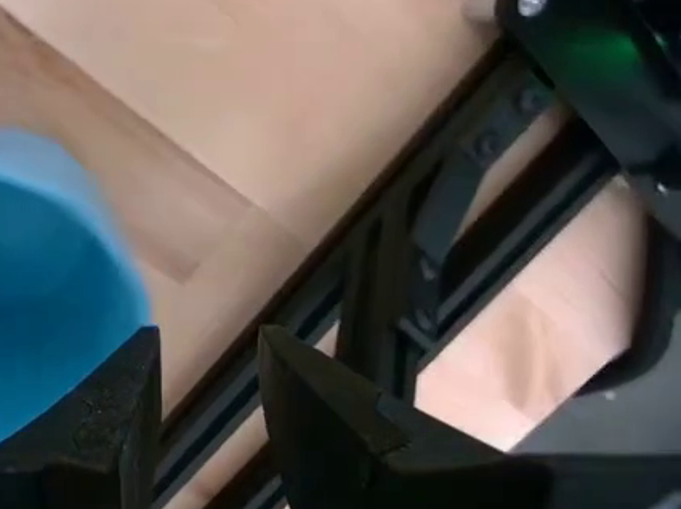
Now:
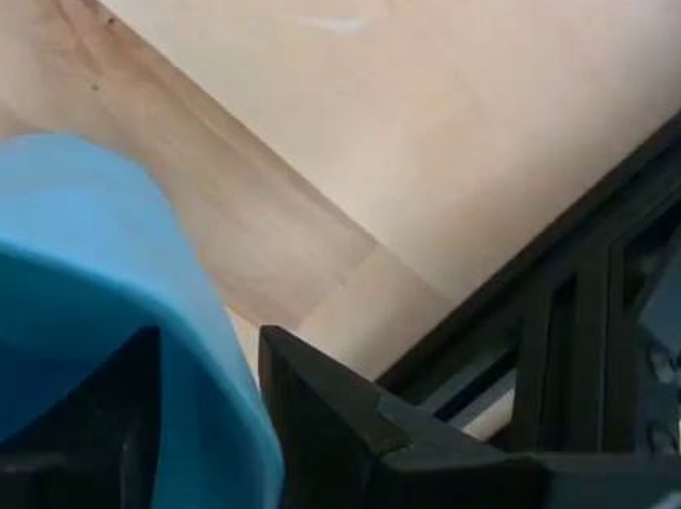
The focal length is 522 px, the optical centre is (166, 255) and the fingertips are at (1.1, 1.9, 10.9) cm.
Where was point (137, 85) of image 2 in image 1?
[59, 88]
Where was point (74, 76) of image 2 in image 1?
[11, 81]
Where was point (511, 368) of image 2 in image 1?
[340, 299]
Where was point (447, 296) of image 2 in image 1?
[306, 242]
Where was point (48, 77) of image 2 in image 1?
out of view
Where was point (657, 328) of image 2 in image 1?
[424, 243]
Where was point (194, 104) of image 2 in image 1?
[103, 101]
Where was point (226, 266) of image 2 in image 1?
[139, 225]
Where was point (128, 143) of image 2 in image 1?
[54, 129]
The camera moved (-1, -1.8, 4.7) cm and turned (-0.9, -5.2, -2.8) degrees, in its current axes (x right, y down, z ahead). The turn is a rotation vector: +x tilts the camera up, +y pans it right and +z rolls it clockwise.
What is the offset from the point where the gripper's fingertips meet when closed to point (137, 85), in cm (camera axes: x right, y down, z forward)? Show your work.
Same point in image 1: (59, 88)
Lens distortion: small
Corrected for the turn = (59, 88) rotated by (0.9, 5.2, 2.8) degrees = (116, 77)
Disparity in x = 116 - 137 = -21 px
Pixels from centre = 116 - 166 = -50 px
Depth = (focal length * move right - pixels from centre * move ahead) / disparity = (522 * (-1) - (-50) * 4.7) / (-21) = (-522 - (-235)) / (-21) = -287 / (-21) = 13.7 cm
Right of the camera = (x - centre x) * depth / focal length = (137 - 166) * 13.7 / 522 = -0.8 cm
Down from the camera = (y - centre y) * depth / focal length = (85 - 255) * 13.7 / 522 = -4.5 cm
Offset = (right, down, depth) - fingertips = (-0.8, -4.5, 13.7) - (1.1, 1.9, 10.9) = (-1.9, -6.4, 2.8) cm
Between the fingers? no
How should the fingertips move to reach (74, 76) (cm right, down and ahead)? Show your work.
Same point in image 1: (11, 81)
Lens distortion: small
Corrected for the turn = (11, 81) rotated by (0.9, 5.2, 2.8) degrees = (69, 70)
Disparity in y = 70 - 76 = -6 px, too small to triangulate
Depth ≈ 13.4 cm
Right of the camera = (x - centre x) * depth / focal length = (74 - 166) * 13.4 / 522 = -2.4 cm
Down from the camera = (y - centre y) * depth / focal length = (76 - 255) * 13.4 / 522 = -4.6 cm
Offset = (right, down, depth) - fingertips = (-2.4, -4.6, 13.4) - (1.1, 1.9, 10.9) = (-3.5, -6.5, 2.5) cm
Between the fingers? no
